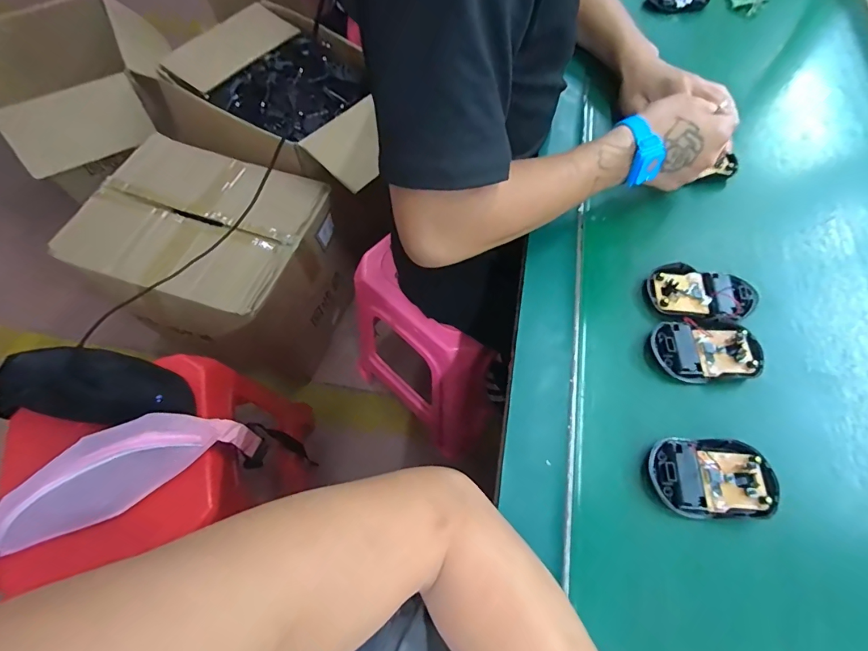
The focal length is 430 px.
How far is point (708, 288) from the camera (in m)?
0.406
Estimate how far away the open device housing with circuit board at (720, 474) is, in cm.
33.9
